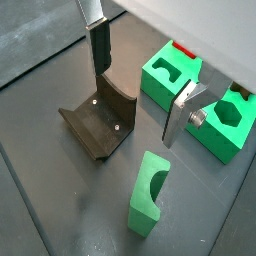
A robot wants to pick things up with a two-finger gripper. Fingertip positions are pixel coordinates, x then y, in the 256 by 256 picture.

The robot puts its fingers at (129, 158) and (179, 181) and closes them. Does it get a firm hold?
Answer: Yes

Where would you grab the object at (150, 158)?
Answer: [[125, 191], [171, 180]]

